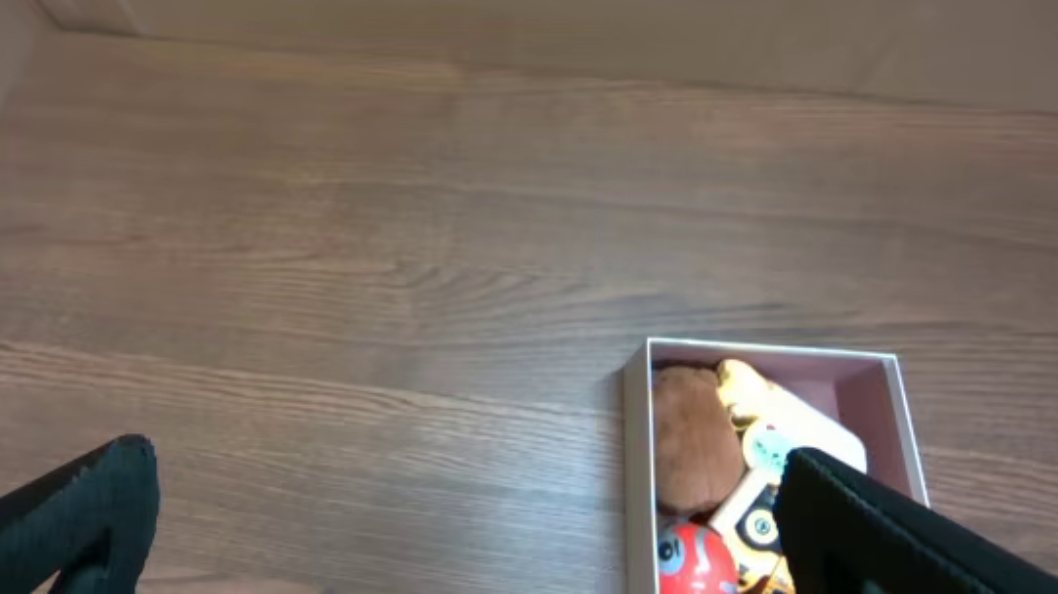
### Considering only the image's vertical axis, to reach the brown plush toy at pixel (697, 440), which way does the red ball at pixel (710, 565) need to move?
Up

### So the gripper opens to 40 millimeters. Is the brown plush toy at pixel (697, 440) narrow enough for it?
No

